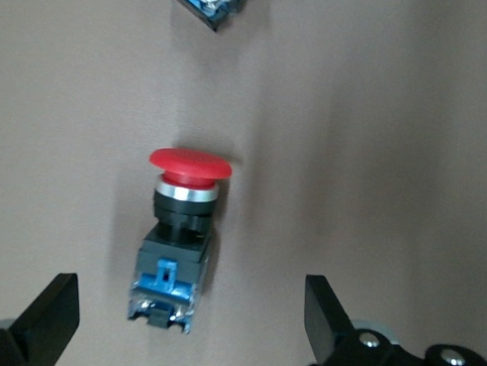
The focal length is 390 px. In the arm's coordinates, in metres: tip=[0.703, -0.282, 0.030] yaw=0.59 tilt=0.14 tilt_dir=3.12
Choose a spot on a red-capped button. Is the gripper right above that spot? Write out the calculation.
Red-capped button: at (183, 228)
Spot straight below the gripper: (194, 280)
Gap right in the picture: about -0.005 m
Gap up in the picture: about 0.023 m
Picture right, in the arm's axes = (cos(yaw), sin(yaw)) = (cos(0.59), sin(0.59)) = (0.831, 0.556)
Picture up, in the arm's axes = (-sin(yaw), cos(yaw)) = (-0.556, 0.831)
Move = gap right * picture right + gap up * picture up = -0.005 * (0.831, 0.556) + 0.023 * (-0.556, 0.831) = (-0.017, 0.016) m
Target = tip + move = (0.703, -0.282) + (-0.017, 0.016) = (0.686, -0.266) m
Distance to move = sqrt((-0.017)^2 + 0.016^2) = 0.023 m
Lined up (within 0.02 m)? 0.023 >= 0.02, so no
